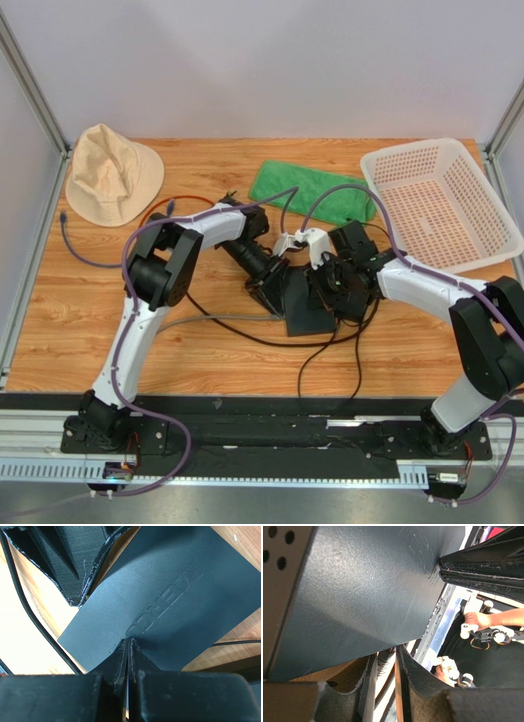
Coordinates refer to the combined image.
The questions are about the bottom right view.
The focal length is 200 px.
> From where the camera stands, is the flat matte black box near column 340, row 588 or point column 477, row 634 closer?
flat matte black box near column 340, row 588
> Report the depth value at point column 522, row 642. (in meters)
0.936
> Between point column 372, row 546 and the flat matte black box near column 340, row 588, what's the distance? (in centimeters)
1.5
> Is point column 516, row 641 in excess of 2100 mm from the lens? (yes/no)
no
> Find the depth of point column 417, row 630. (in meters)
0.157
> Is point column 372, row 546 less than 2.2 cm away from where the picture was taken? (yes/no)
no
